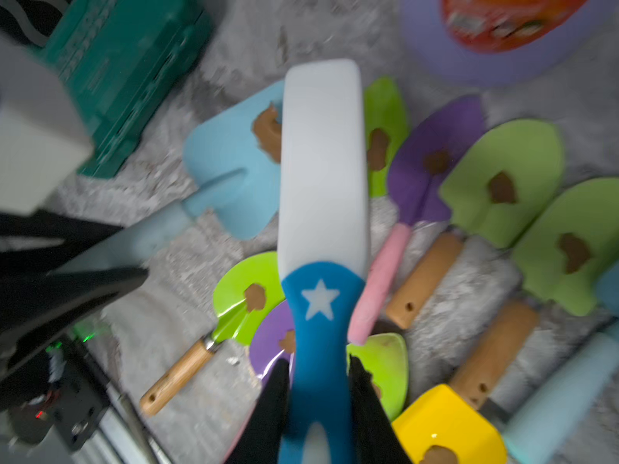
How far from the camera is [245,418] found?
0.265 meters

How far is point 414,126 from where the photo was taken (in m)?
0.239

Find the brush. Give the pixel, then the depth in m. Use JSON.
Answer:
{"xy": [323, 161], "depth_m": 0.101}

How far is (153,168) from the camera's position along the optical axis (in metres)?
0.327

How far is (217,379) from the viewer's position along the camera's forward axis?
0.911ft

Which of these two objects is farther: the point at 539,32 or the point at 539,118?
the point at 539,118

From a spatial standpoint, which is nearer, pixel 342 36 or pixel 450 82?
pixel 450 82

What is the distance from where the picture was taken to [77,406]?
316mm

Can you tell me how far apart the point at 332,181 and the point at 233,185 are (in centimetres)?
8.7

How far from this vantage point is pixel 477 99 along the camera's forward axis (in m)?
0.206

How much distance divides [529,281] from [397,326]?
0.107 meters

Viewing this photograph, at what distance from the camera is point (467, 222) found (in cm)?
21.2

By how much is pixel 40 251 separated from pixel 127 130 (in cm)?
21.7

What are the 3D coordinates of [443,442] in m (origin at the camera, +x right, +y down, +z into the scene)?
(0.106, 0.154, 0.203)

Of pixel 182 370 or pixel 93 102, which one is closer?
pixel 182 370

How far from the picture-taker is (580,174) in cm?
19.8

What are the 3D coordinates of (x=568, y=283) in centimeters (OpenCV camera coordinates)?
(20.0, 3.7, 19.3)

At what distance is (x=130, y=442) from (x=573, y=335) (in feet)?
1.435
